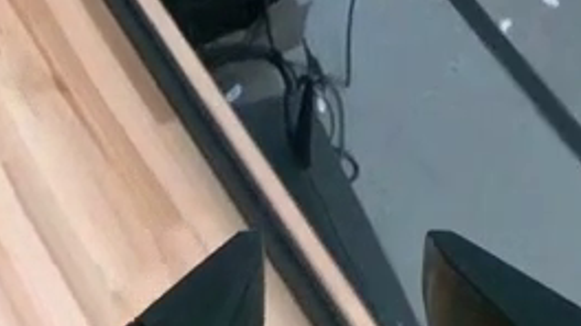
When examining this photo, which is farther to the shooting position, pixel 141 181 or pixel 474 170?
pixel 474 170

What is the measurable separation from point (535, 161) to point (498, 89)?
0.669 feet

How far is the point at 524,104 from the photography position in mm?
1752

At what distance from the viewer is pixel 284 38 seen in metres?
1.484

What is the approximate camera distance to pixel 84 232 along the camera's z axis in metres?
0.512

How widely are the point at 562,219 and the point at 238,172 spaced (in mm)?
1278

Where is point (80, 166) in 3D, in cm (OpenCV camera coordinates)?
(-15.8, 0.2, 53.1)

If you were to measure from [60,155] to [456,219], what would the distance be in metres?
1.187

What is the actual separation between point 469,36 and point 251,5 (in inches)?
26.13

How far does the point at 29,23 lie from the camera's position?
57.3 centimetres

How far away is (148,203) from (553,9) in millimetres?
1656

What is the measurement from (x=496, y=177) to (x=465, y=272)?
1620mm

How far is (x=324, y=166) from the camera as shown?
1027mm

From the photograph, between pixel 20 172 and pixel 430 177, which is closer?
pixel 20 172

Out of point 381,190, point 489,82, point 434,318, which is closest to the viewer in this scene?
point 434,318

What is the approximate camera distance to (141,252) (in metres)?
0.514

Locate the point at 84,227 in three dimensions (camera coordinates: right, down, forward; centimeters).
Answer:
(-14.9, 4.7, 51.3)

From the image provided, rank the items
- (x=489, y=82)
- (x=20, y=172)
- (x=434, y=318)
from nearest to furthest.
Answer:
(x=434, y=318) < (x=20, y=172) < (x=489, y=82)

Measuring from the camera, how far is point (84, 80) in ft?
1.842

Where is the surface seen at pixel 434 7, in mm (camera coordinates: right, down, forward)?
(371, -401, 1824)

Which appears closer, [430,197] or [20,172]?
[20,172]

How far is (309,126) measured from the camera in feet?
3.136

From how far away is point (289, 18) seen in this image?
1.460 meters
